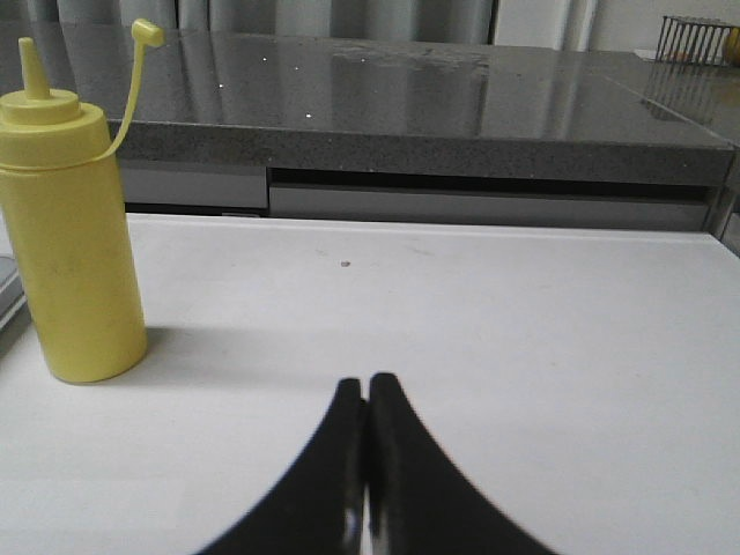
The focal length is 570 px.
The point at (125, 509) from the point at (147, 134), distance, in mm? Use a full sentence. The distance separating the point at (125, 509) and the point at (147, 134) is roughly 368 millimetres.
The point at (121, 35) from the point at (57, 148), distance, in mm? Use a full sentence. The distance separating the point at (121, 35) and the point at (57, 148) is roughly 790 millimetres.
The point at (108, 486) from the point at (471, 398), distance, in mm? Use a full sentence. The distance separating the point at (108, 486) and the point at (471, 398) is roughly 213 millimetres.
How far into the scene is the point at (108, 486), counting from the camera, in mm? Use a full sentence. The range from the camera to the point at (108, 486) is 295 millimetres.
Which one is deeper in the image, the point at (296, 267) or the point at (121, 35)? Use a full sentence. From the camera's viewpoint, the farther of the point at (121, 35) and the point at (296, 267) is the point at (121, 35).
